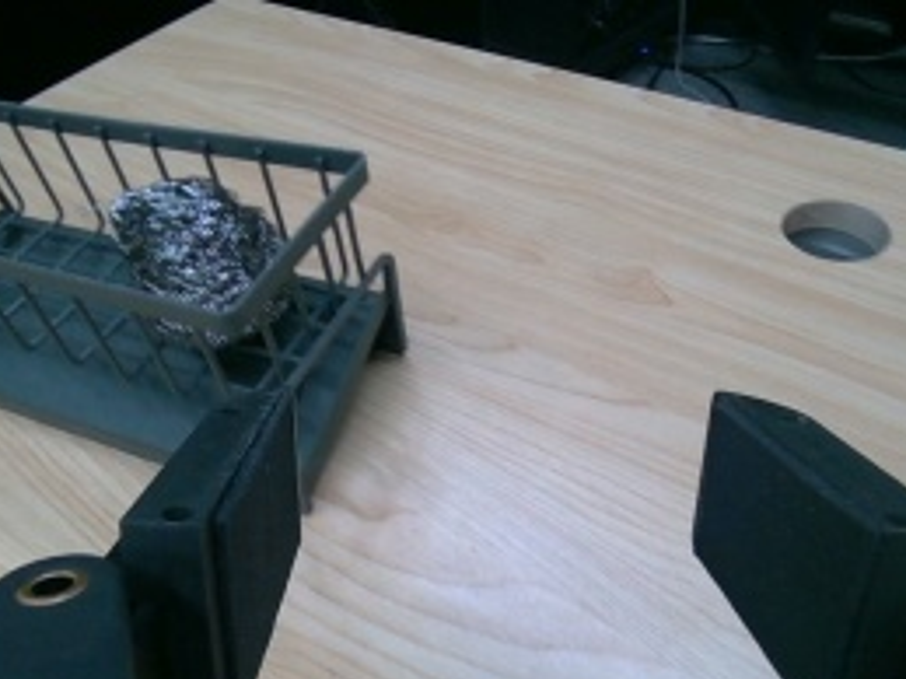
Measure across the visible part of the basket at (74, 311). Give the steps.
True span: about 13.3 cm
Edge pixels: (41, 419), (133, 125)
Apparent span = sqrt((133 - 41)^2 + (419 - 125)^2) = 308 px
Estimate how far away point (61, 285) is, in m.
0.250
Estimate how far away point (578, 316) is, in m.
0.354
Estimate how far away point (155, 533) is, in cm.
6.8
